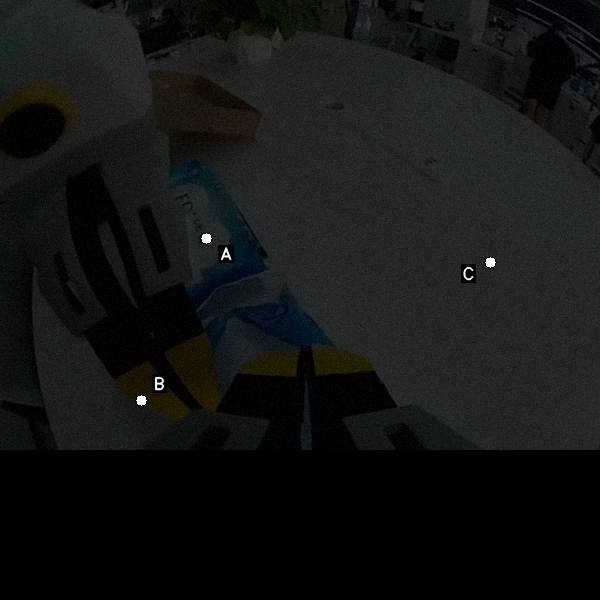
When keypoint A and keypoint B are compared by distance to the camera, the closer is keypoint B.
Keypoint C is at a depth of 22.9 centimeters.
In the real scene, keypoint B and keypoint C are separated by 31.7 centimeters, point to point.
